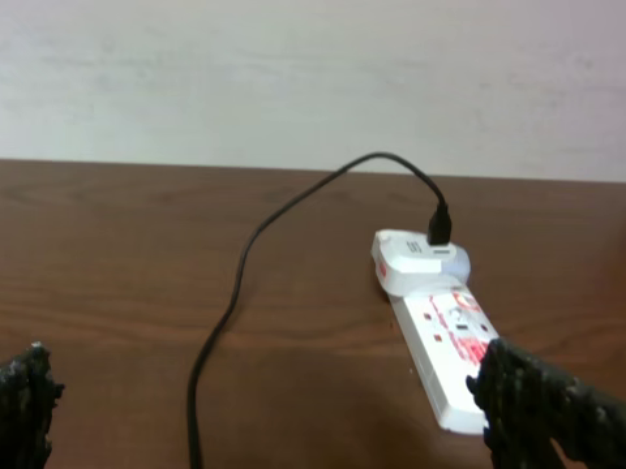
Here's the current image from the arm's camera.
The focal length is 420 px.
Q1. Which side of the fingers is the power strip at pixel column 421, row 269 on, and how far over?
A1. 12.5cm right.

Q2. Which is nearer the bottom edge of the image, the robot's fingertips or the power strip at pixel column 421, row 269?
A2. The robot's fingertips.

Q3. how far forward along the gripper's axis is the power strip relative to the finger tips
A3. 21.2cm.

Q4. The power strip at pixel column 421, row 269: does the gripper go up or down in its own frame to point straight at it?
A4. Down.

